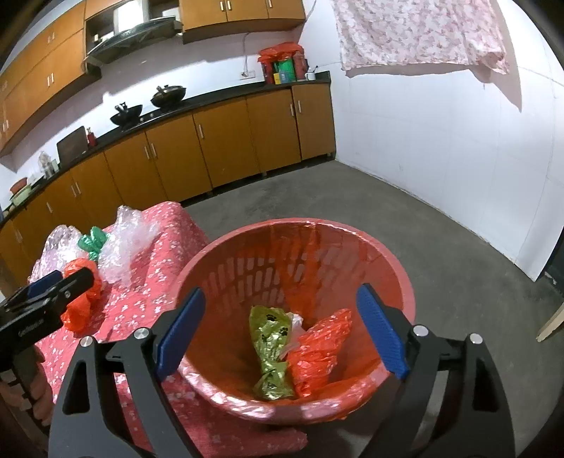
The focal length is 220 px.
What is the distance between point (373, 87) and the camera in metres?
1.14

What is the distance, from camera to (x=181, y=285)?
0.24 m

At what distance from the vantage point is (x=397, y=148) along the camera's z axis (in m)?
1.22

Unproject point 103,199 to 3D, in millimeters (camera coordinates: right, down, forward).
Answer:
(-1435, -241, 1290)

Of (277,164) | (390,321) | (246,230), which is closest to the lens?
(390,321)

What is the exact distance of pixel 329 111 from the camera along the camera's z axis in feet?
5.54

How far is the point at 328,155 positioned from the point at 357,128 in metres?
0.50

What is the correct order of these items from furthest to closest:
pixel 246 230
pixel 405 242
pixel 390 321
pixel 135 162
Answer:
pixel 135 162
pixel 405 242
pixel 246 230
pixel 390 321

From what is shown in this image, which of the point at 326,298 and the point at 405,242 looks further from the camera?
the point at 405,242

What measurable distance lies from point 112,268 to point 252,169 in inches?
62.44

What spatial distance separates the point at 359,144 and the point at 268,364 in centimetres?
168.3

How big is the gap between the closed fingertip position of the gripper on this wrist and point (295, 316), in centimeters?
29.1

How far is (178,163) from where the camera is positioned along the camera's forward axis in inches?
57.22

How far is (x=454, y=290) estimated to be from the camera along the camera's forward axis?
0.65 metres

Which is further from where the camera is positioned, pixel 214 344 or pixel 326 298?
pixel 326 298

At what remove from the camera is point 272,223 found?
33.5 cm

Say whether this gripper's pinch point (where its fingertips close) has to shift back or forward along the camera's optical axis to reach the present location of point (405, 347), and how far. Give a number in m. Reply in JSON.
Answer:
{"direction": "back", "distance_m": 0.066}

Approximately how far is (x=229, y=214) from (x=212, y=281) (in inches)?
46.63

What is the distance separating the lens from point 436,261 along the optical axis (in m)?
0.80

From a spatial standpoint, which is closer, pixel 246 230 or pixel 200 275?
pixel 200 275

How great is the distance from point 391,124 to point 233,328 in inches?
56.91

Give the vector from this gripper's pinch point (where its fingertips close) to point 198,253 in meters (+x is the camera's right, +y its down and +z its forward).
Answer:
(-0.118, -0.002, 0.158)

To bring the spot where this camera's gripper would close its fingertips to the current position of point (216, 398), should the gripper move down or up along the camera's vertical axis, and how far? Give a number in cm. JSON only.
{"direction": "down", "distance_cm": 9.9}

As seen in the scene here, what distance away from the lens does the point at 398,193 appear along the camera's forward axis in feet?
4.32

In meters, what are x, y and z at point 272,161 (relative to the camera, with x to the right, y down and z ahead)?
(-0.077, -0.565, 1.759)

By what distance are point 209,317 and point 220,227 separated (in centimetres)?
110.3

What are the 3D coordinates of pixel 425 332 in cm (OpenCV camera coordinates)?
(5.7, 4.1, 6.5)
